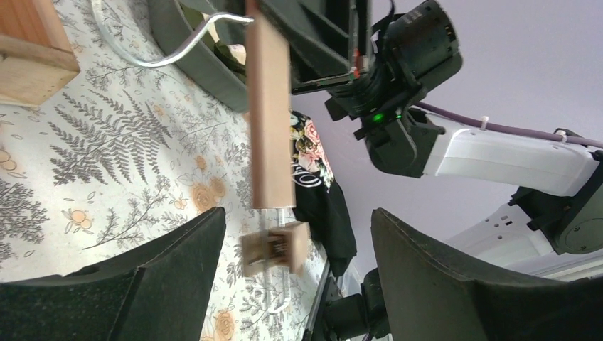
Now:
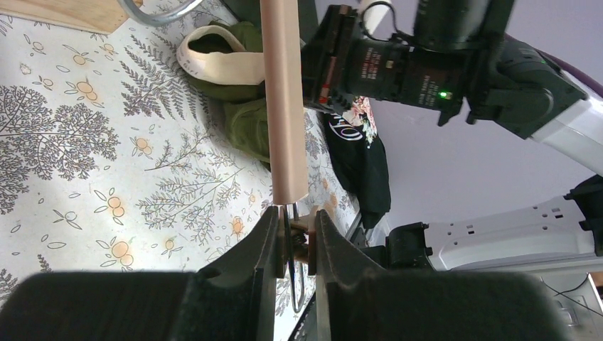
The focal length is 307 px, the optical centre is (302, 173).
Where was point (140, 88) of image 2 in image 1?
[75, 151]
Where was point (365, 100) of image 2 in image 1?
[319, 146]
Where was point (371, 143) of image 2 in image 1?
[329, 188]
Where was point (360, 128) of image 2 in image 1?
[317, 173]
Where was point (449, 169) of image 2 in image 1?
[406, 204]
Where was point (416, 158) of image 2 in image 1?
[373, 197]
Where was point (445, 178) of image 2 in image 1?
[404, 214]
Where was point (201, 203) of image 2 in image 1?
hidden
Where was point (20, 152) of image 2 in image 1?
out of view
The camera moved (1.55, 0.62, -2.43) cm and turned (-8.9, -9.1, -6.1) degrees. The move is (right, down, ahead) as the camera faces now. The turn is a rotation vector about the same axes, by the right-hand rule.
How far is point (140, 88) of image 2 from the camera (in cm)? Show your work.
In image 1: (75, 151)
Lens distortion: small
With the camera's turn undone = (75, 151) rotated by (8.9, 9.1, 6.1) degrees = (144, 86)
Disparity in x = 144 - 140 = 4 px, too small to triangulate
Estimated depth ≈ 28.7 cm
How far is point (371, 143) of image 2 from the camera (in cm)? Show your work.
In image 1: (329, 188)
Lens distortion: small
With the camera's turn undone = (329, 188) rotated by (8.9, 9.1, 6.1) degrees = (380, 145)
Disparity in x = 380 - 371 = 9 px, too small to triangulate
Estimated depth ≈ 70.2 cm
